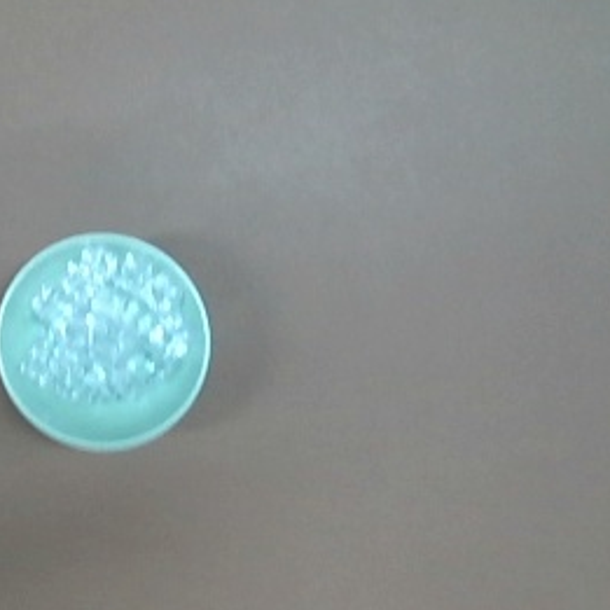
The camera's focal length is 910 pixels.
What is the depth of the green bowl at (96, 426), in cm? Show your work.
Actual size ≈ 13.8 cm
Opposite edges: (102, 234), (102, 449)
Apparent size = 449 - 234 = 215 px
Distance from the camera = focal length · actual size / apparent size = 910 · 13.8 / 215 = 58.4 cm
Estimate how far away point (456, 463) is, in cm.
63.4
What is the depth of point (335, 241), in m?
0.609
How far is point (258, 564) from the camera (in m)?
0.645
